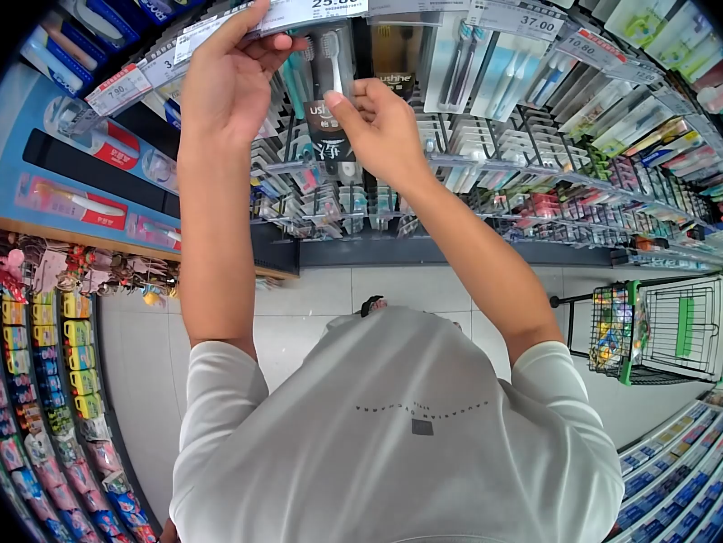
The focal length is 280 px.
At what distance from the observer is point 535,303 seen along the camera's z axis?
26.1 centimetres

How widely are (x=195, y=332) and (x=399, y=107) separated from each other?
0.300 metres

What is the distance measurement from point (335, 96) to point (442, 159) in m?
0.224

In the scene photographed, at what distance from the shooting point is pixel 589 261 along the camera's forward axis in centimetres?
121.2

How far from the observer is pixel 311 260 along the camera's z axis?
1367 mm

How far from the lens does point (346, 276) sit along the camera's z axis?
55.19 inches

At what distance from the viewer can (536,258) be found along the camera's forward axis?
1.244 metres

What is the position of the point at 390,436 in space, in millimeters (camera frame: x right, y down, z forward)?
(21, 127, 186)

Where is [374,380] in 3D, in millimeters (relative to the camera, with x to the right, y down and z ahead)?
(12, 108, 261)

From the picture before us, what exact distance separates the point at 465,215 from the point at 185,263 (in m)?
0.269

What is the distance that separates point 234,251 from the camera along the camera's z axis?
22.0 cm

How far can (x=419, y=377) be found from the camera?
0.267 metres

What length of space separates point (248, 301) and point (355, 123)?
0.206 metres

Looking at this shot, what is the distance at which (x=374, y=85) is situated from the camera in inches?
8.92

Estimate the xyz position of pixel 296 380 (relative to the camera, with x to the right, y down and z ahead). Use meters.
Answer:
(-0.065, 0.106, 0.254)

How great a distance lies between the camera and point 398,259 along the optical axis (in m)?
1.379
